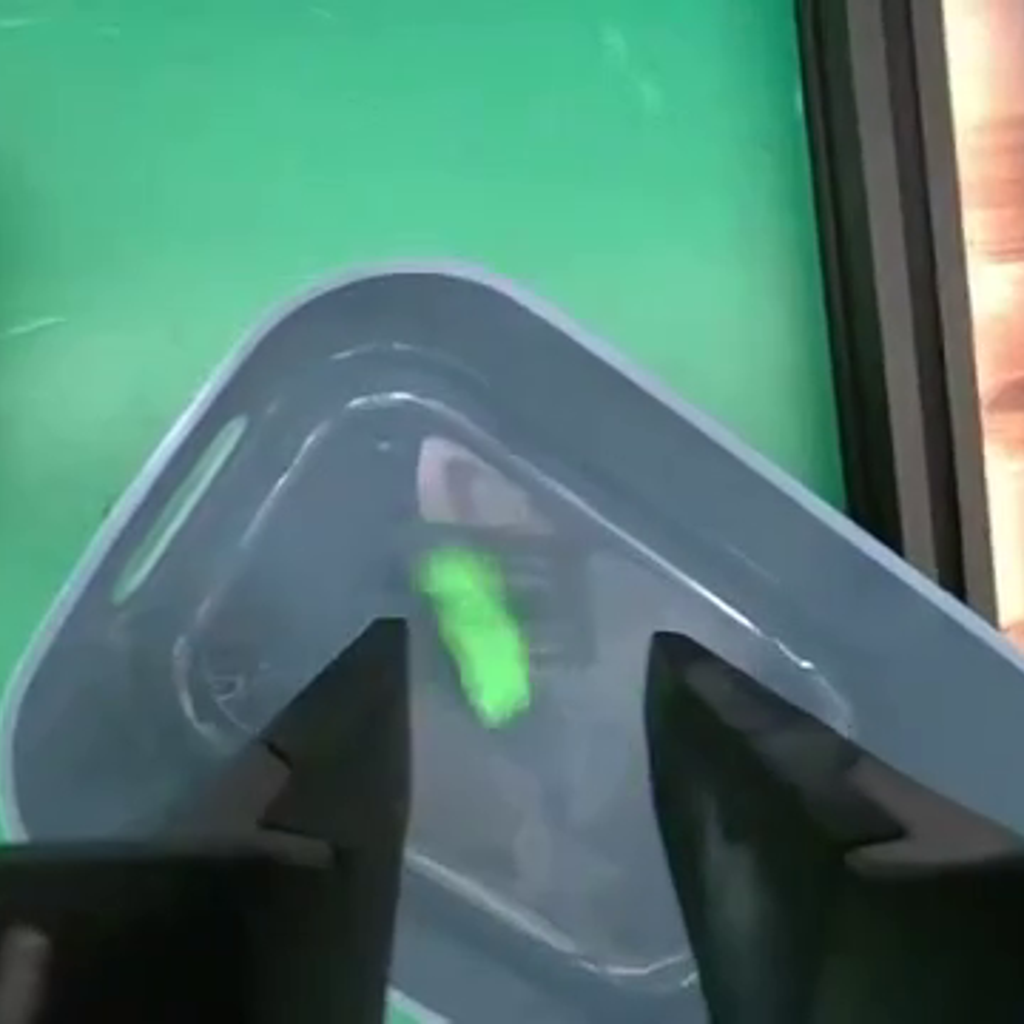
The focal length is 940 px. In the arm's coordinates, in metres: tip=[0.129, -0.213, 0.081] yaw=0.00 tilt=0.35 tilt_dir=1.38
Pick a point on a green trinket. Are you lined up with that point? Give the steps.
Green trinket: pixel (476, 627)
Spot straight below the gripper: (473, 604)
Gap right in the picture ≈ 0.000 m
Gap up in the picture ≈ -0.004 m
Picture right, in the arm's axes = (cos(yaw), sin(yaw)) = (cos(0.00), sin(0.00)) = (1.000, 0.000)
Picture up, in the arm's axes = (-sin(yaw), cos(yaw)) = (0.000, 1.000)
Move = gap right * picture right + gap up * picture up = 0.000 * (1.000, 0.000) + (-0.004) * (0.000, 1.000) = (0.000, -0.004) m
Goal = tip + move = (0.129, -0.213) + (0.000, -0.004) = (0.129, -0.217) m
Length of the move = sqrt(0.000^2 + (-0.004)^2) = 0.004 m
Lined up (within 0.02 m)? 0.004 < 0.02, so yes
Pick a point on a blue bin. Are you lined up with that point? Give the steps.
Blue bin: pixel (240, 570)
Spot straight below the gripper: (473, 604)
Gap right in the picture ≈ -0.044 m
Gap up in the picture ≈ 0.009 m
Picture right, in the arm's axes = (cos(yaw), sin(yaw)) = (cos(0.00), sin(0.00)) = (1.000, 0.000)
Picture up, in the arm's axes = (-sin(yaw), cos(yaw)) = (0.000, 1.000)
Move = gap right * picture right + gap up * picture up = -0.044 * (1.000, 0.000) + 0.009 * (0.000, 1.000) = (-0.044, 0.009) m
Goal = tip + move = (0.129, -0.213) + (-0.044, 0.009) = (0.085, -0.204) m
Length of the move = sqrt((-0.044)^2 + 0.009^2) = 0.045 m
Lined up (within 0.02 m)? 0.045 >= 0.02, so no
